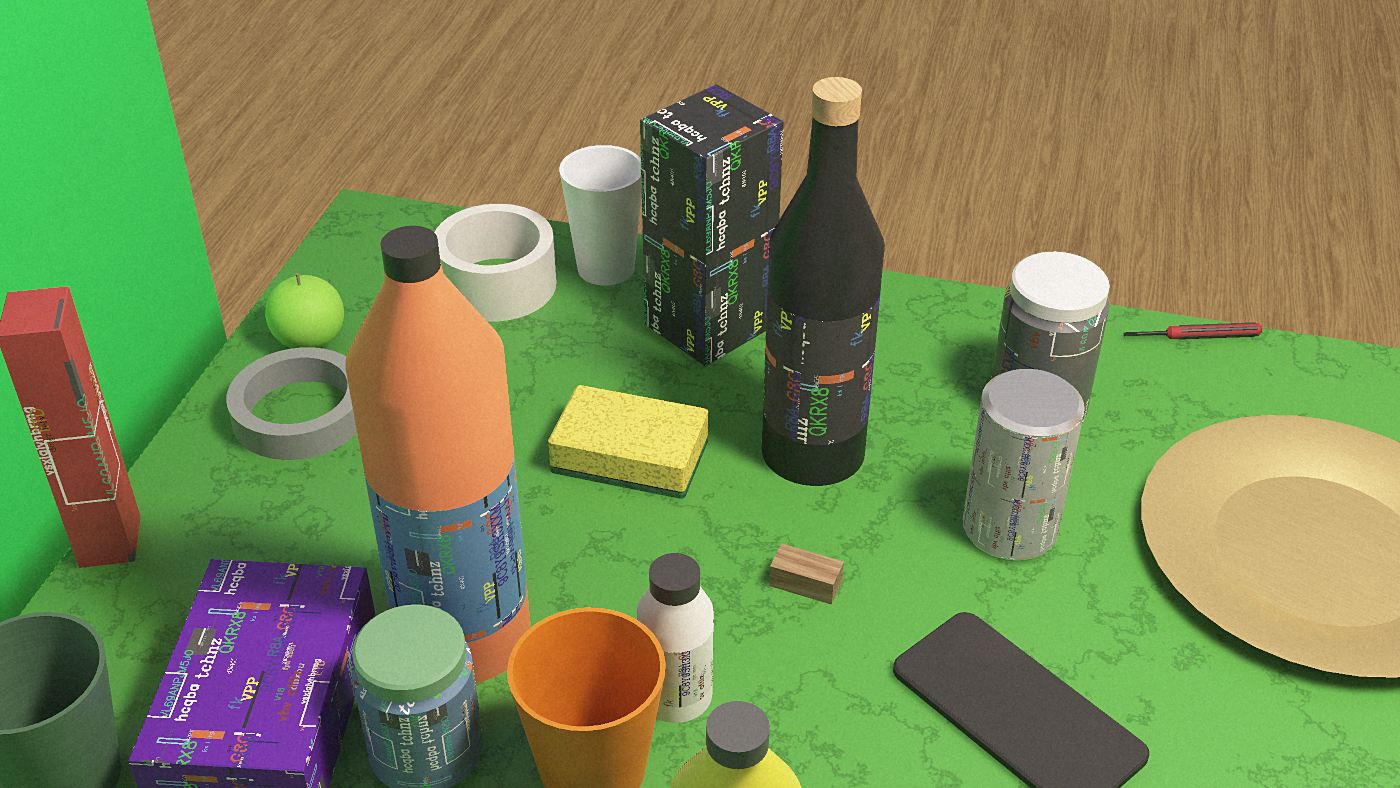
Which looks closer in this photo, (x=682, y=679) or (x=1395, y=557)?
(x=682, y=679)

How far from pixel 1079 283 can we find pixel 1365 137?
2.464 m

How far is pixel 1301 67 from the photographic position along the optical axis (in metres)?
3.523

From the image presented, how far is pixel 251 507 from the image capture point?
114.4 centimetres

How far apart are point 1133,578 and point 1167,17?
2.883m

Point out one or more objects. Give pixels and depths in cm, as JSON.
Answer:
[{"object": "cup", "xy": [603, 211], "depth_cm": 128.5}, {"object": "box", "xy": [70, 424], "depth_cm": 101.9}]

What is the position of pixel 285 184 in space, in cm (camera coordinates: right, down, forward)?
(-80.8, -40.8, 316.2)

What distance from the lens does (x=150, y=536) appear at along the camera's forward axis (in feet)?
3.683

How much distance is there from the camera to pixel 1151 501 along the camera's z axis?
1130mm

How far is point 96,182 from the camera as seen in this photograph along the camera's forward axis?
1.360m

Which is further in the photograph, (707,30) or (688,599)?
(707,30)

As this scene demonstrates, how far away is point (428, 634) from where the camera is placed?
36.40 inches

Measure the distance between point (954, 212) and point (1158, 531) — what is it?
6.707 ft

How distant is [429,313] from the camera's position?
863mm

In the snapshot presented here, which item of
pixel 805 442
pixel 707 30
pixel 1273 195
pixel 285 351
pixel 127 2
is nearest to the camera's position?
pixel 805 442

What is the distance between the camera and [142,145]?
1419 mm

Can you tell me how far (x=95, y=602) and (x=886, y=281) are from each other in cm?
66.1

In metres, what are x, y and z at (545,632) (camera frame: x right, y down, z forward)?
(-0.090, 0.138, 0.942)
